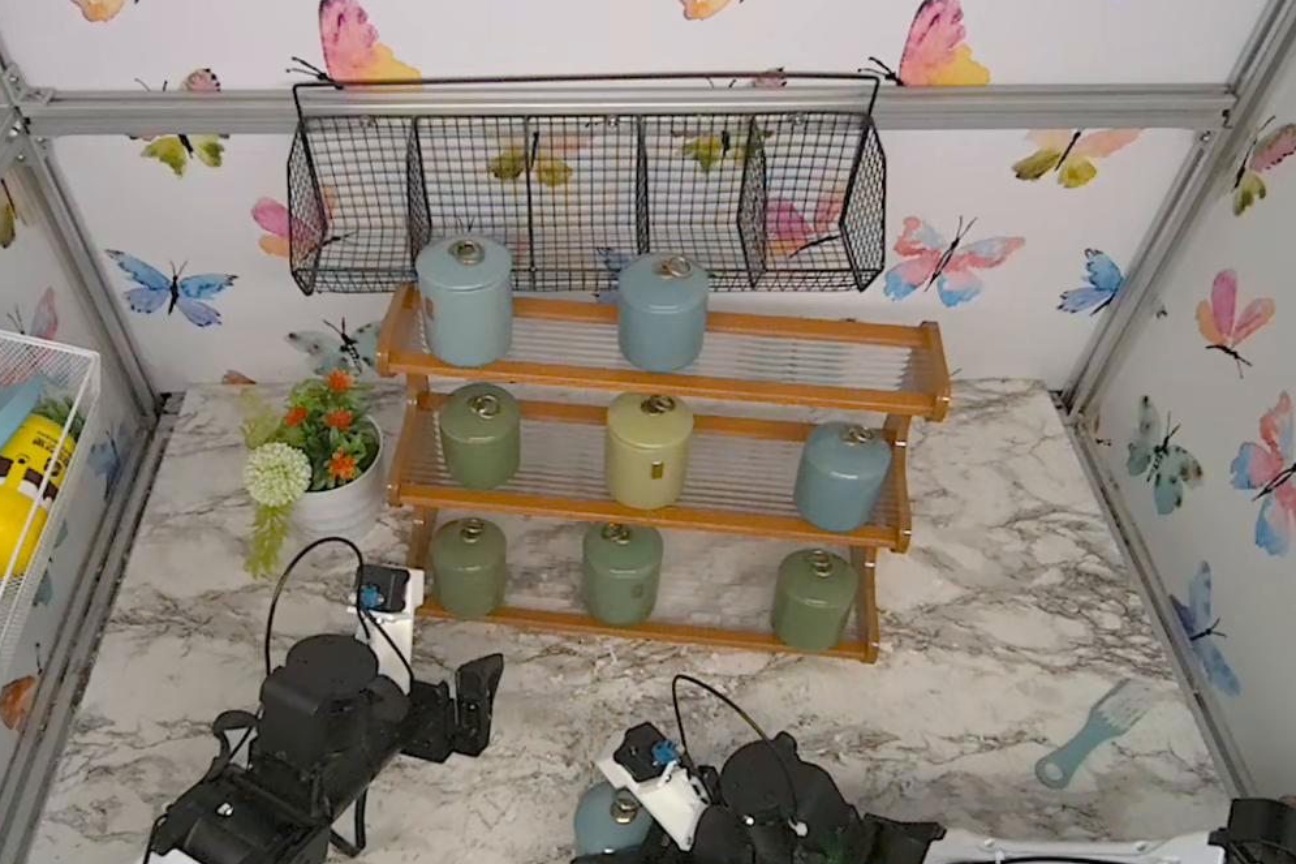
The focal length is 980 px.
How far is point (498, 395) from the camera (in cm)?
90.3
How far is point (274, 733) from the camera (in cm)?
59.4
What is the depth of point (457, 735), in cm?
72.9
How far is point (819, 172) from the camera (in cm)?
98.8
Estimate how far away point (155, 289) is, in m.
1.14
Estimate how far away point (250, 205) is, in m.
1.05
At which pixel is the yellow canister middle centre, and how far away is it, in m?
(648, 432), 0.881 m
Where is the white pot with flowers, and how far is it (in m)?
(319, 478), 1.011 m
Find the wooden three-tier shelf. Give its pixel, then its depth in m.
(745, 497), 0.969 m
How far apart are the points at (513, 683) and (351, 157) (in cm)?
54.8
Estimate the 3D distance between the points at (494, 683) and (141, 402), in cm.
71.8
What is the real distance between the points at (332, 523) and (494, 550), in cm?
19.0
